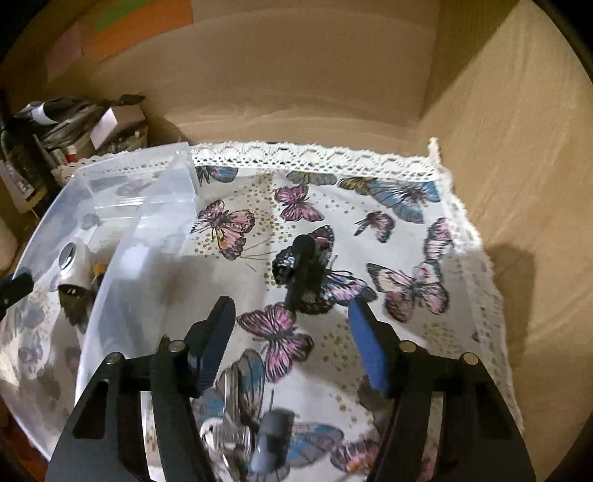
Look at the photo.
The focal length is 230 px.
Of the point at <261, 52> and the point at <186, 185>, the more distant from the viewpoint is the point at <261, 52>.
